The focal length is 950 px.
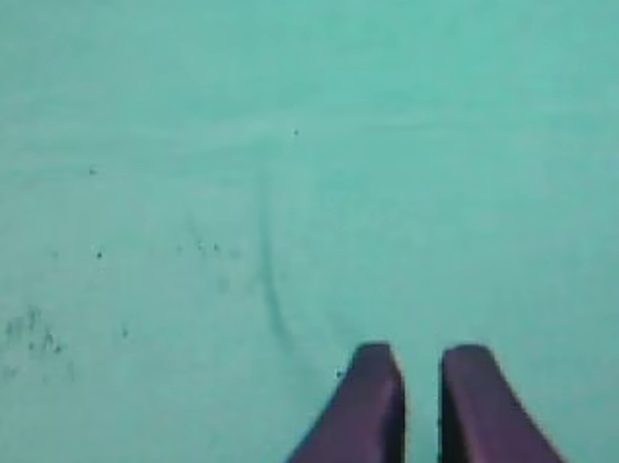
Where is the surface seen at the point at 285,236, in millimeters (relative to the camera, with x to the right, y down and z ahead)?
(-9, 2, 360)

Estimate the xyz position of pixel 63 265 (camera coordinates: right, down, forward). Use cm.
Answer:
(-9.0, 1.2, 37.0)

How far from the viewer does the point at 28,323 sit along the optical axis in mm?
351

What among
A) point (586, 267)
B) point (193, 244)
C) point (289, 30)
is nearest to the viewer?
point (586, 267)

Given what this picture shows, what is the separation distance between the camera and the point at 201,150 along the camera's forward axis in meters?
0.408

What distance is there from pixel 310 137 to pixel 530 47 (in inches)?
4.38

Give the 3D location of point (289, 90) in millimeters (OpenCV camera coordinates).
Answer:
(-9, -63, 429)

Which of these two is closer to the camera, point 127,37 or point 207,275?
point 207,275

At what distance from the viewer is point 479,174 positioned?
0.366 metres

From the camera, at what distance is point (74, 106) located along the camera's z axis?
448 millimetres

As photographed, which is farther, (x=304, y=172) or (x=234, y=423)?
(x=304, y=172)

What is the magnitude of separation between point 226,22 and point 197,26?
1.5cm

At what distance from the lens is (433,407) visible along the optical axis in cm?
29.2

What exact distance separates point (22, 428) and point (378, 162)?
0.516ft

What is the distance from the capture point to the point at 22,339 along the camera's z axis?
346mm

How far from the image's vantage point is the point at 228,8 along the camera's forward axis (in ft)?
1.617

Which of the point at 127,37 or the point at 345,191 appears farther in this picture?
the point at 127,37

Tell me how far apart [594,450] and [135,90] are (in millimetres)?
271

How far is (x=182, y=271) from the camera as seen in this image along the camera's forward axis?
0.356m

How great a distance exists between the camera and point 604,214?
0.338 metres

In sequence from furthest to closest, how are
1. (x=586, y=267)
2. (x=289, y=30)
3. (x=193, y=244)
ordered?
(x=289, y=30)
(x=193, y=244)
(x=586, y=267)

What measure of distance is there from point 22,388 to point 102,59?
0.198m

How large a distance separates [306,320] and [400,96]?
0.128 metres
